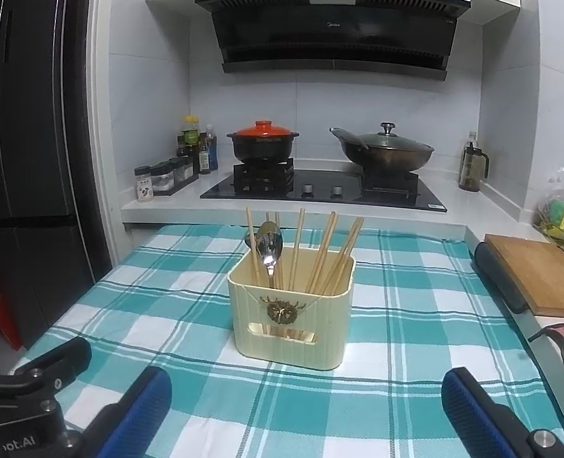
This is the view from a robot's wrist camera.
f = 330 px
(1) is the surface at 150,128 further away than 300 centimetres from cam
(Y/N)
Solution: N.
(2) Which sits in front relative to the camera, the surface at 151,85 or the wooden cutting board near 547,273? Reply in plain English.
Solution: The closer one is the wooden cutting board near 547,273.
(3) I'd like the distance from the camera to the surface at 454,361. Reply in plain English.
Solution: Depth: 41.5 centimetres.
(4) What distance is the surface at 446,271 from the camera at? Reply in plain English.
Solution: 66.3 centimetres or so.
